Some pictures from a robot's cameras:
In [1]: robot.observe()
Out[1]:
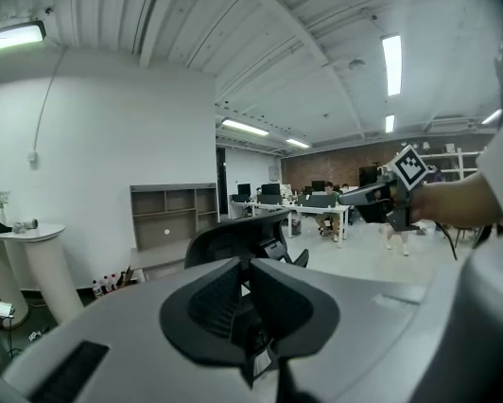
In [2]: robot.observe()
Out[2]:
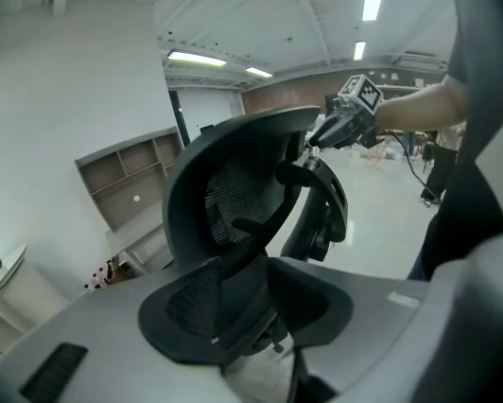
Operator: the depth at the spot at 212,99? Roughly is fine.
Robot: 419 centimetres
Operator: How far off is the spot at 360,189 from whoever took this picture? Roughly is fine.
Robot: 201 centimetres
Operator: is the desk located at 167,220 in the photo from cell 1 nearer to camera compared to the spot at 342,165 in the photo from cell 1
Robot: yes
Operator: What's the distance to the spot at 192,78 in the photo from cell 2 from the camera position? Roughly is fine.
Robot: 307 centimetres
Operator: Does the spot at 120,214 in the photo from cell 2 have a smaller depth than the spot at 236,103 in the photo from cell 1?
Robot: yes
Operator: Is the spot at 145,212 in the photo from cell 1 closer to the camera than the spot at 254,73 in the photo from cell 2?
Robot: yes
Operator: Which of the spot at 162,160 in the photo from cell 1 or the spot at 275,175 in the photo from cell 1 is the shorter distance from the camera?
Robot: the spot at 162,160 in the photo from cell 1
